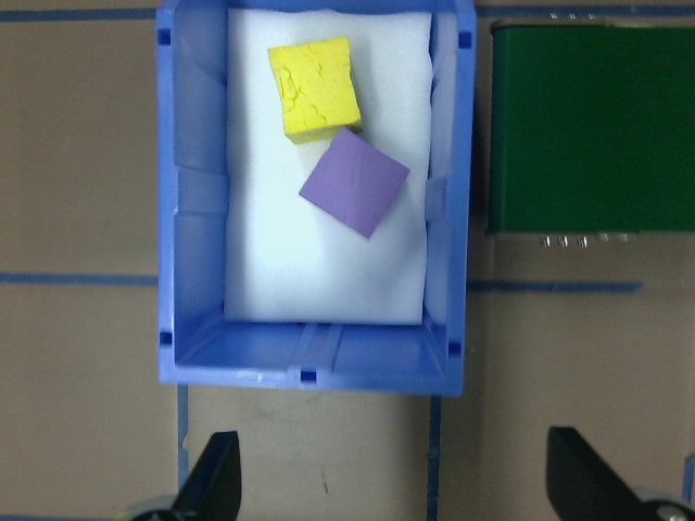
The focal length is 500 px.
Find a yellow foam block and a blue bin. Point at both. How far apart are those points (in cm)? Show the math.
Yellow foam block: pixel (312, 71), depth ≈ 36.9 cm
Blue bin: pixel (206, 350), depth ≈ 36.4 cm
Offset in the image plane ≈ 21.8 cm
Depth offset = 36.9 - 36.4 = 0.5 cm
Distance = √(offset in the image plane² + depth offset²) = √(21.8² + 0.5²) = 21.8 cm
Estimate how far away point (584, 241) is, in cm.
44.8
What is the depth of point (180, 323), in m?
0.342
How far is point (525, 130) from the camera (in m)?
0.380
